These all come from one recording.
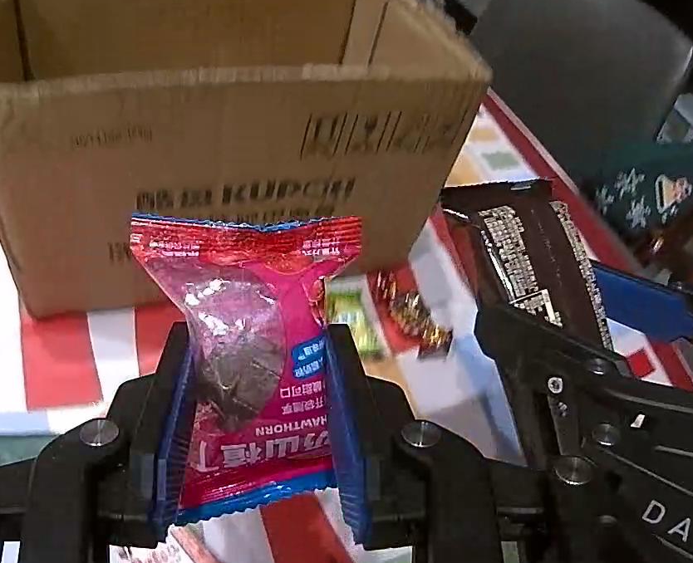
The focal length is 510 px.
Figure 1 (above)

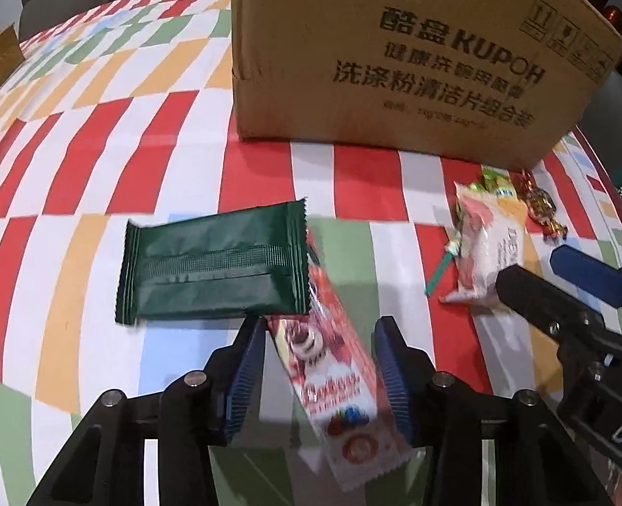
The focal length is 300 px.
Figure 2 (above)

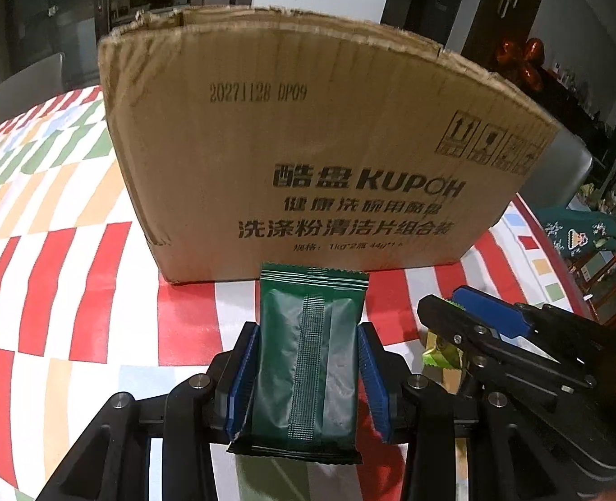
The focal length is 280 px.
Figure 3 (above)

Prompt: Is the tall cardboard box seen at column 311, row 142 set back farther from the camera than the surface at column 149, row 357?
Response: No.

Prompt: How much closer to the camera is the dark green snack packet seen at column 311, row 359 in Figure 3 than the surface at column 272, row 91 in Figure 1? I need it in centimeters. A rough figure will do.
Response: 8 cm.

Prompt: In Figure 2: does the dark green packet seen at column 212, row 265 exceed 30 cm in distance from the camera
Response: No.

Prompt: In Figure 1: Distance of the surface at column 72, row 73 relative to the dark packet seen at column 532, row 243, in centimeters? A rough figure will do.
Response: 28 cm.

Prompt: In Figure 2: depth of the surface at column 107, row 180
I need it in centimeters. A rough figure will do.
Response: 15 cm.

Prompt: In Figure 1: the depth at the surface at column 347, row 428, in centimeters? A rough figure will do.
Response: 9 cm.

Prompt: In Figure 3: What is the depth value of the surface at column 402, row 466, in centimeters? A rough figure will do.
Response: 12 cm.

